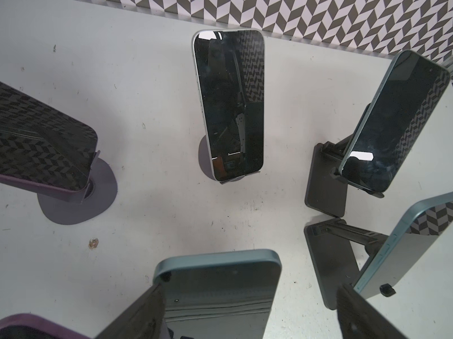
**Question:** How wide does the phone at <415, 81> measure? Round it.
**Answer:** 3 in, roughly.

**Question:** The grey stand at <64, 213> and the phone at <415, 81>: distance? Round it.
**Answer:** ~18 in

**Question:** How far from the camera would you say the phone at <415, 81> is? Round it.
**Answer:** Depth: 9 in.

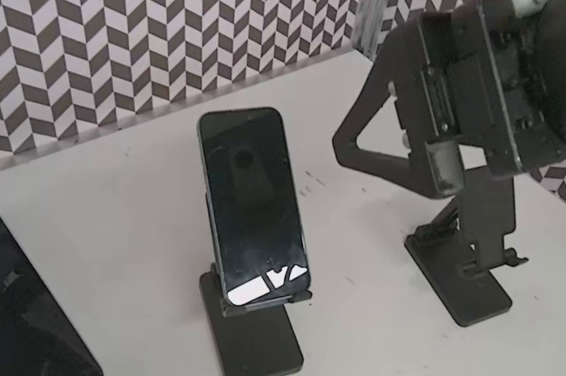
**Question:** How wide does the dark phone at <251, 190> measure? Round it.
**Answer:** 3 in, roughly.

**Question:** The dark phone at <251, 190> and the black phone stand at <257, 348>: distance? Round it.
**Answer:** ~5 in

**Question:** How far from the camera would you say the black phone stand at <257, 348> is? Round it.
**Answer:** Depth: 19 in.

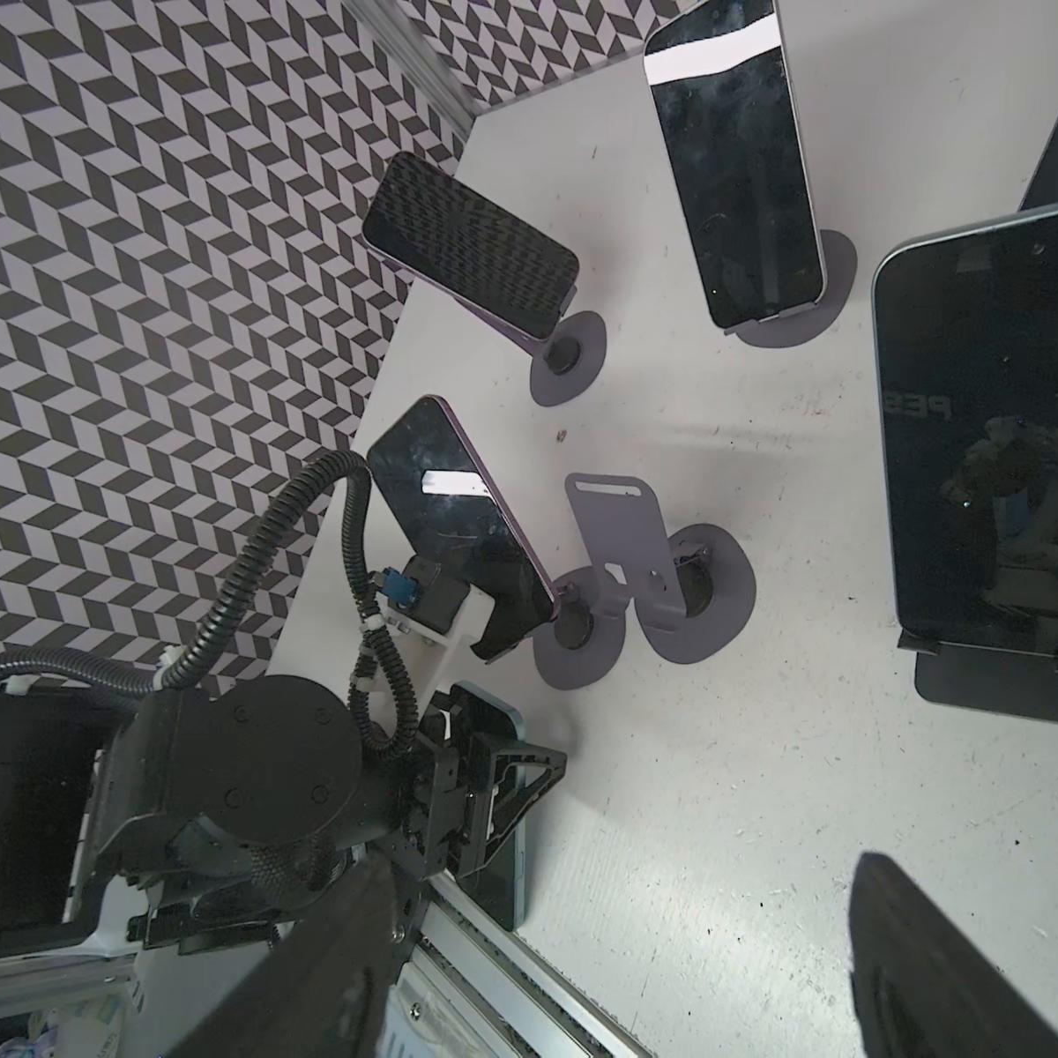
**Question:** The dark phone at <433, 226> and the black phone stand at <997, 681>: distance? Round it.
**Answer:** ~17 in

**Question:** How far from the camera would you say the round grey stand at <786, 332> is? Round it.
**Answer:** Depth: 15 in.

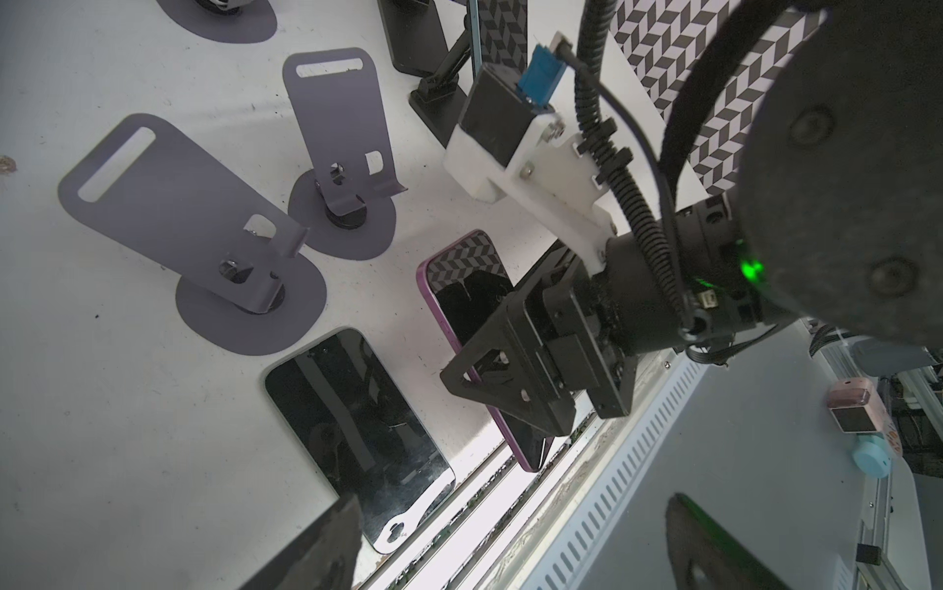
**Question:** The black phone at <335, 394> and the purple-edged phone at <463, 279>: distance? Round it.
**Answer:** ~5 in

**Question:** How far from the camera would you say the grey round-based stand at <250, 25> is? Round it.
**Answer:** Depth: 12 in.

